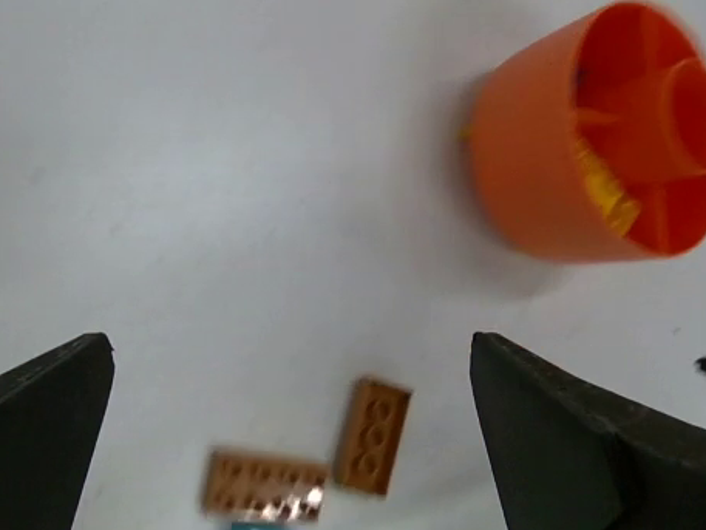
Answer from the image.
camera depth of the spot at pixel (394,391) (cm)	35.1
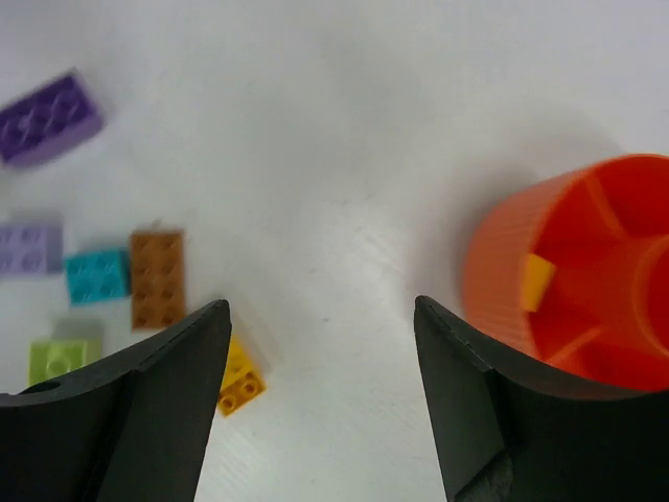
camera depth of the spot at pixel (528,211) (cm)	23.0
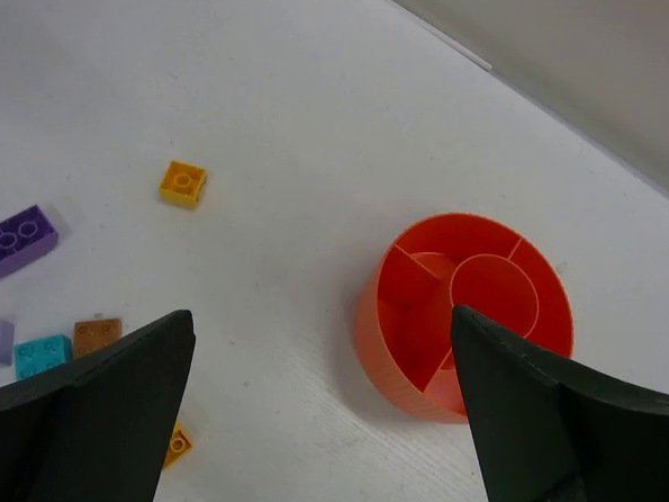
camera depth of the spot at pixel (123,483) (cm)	9.9
